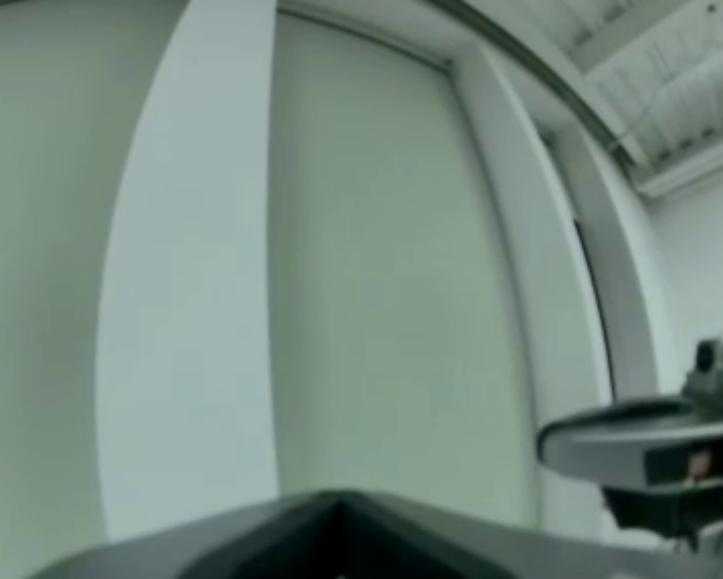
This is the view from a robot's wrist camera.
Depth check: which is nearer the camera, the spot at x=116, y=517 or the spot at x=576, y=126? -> the spot at x=116, y=517
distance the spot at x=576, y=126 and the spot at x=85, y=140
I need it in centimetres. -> 209.6 cm
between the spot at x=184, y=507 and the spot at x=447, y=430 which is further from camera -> the spot at x=447, y=430
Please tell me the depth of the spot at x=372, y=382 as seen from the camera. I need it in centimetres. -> 57.6 cm
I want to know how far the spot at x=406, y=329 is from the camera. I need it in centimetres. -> 65.4 cm
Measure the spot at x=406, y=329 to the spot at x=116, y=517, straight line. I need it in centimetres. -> 59.2 cm
